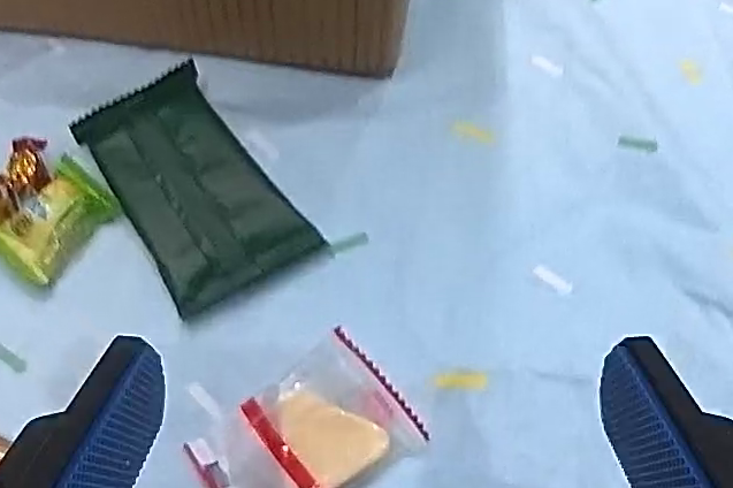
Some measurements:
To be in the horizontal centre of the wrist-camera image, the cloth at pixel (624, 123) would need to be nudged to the left.
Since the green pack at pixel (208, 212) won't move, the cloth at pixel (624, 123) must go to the left in the image to meet it.
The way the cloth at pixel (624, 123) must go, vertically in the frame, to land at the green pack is down.
